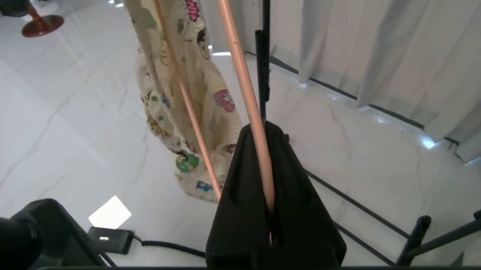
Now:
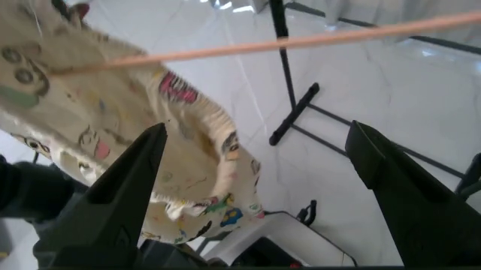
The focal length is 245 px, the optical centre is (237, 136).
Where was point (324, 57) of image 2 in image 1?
[295, 110]
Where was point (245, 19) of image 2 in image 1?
[224, 64]
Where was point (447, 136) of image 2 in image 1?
[396, 198]
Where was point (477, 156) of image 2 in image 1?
[420, 219]
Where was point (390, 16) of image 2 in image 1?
[353, 85]
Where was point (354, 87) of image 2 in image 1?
[320, 142]
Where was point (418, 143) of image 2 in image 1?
[373, 202]
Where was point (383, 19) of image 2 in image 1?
[348, 86]
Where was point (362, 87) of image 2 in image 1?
[327, 143]
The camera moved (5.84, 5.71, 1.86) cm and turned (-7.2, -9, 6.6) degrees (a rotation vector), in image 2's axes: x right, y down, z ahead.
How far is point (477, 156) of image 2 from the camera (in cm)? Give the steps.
In image 1: (420, 219)
Lens distortion: too large to triangulate
Estimated depth ≈ 90.9 cm
